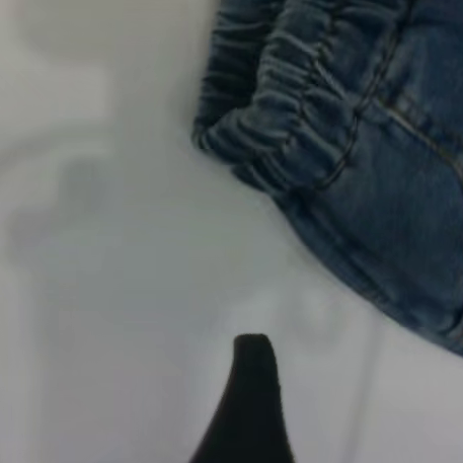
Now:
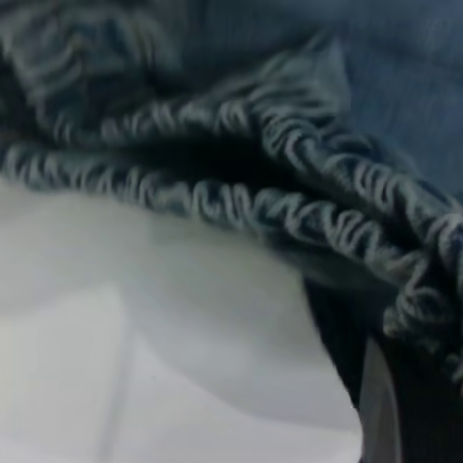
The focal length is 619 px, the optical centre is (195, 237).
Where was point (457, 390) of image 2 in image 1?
on the gripper
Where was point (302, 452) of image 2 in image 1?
out of view
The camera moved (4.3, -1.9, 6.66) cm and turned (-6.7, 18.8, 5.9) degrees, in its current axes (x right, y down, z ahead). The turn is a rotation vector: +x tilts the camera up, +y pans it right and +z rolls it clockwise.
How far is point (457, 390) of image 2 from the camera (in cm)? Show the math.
Match in image 1: it moves with the camera, so can't triangulate
Estimated depth ≈ 10.5 cm
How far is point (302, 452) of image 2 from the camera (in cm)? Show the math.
Match in image 1: out of view, so can't triangulate
Estimated depth ≈ 24.9 cm
